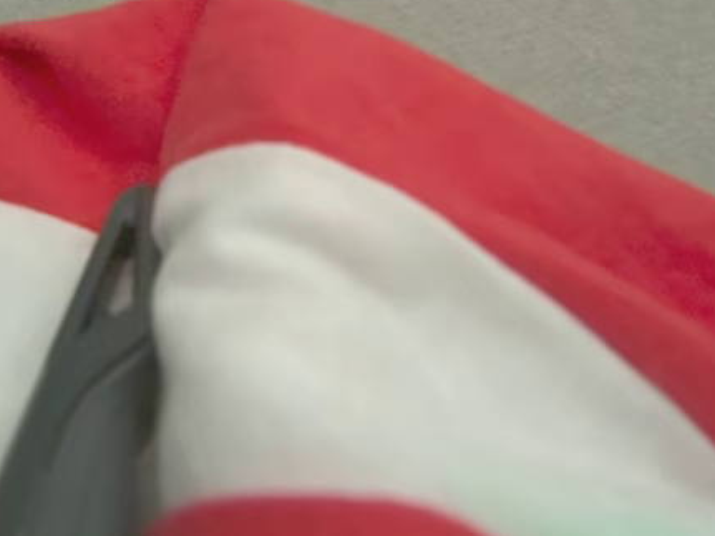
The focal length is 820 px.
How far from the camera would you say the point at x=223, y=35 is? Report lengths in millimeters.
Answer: Its depth is about 109 millimeters.
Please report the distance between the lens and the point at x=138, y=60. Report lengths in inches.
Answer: Depth: 4.3 inches.
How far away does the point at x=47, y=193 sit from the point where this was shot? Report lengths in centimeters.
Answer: Around 9.8 centimeters.
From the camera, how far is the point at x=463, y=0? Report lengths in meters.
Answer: Roughly 0.334 meters.
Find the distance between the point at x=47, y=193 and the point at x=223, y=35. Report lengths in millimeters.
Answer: Roughly 33 millimeters in a straight line.
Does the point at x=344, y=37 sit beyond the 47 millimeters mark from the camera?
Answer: Yes.
